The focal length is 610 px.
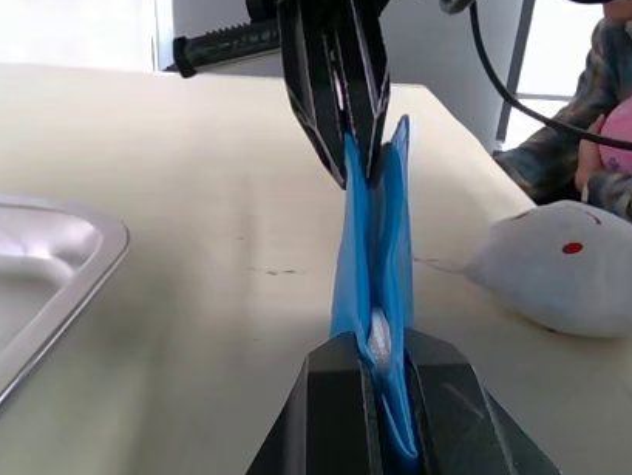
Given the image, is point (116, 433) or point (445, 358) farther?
point (116, 433)

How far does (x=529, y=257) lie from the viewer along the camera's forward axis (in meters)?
0.23

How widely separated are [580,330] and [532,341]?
19mm

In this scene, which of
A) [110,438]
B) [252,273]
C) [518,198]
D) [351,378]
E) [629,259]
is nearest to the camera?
[351,378]

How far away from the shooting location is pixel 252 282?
10.64 inches

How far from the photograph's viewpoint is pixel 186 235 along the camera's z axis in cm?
31.1

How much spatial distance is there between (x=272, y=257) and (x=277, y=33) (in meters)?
0.11

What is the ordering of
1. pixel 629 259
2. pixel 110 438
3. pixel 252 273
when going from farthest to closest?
1. pixel 252 273
2. pixel 629 259
3. pixel 110 438

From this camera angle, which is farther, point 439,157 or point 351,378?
point 439,157

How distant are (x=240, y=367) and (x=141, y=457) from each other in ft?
0.17

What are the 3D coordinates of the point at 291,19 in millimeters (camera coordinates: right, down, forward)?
(-8, -70, 203)

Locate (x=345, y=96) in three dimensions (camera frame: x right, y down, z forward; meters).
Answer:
(0.009, -0.043, 0.193)

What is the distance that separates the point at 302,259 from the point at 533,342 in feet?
0.37

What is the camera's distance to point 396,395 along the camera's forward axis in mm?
74

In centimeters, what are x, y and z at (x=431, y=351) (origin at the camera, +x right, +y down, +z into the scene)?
(1.5, 1.5, 7.9)

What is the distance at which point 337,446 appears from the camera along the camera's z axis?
0.06 meters

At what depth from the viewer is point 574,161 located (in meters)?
1.05

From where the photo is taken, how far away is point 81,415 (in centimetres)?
18.9

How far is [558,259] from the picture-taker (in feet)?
0.75

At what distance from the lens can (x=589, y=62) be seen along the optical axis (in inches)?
41.91

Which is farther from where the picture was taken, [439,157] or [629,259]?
[439,157]

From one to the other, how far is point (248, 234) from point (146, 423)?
142mm

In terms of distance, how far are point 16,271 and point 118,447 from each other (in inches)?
4.88
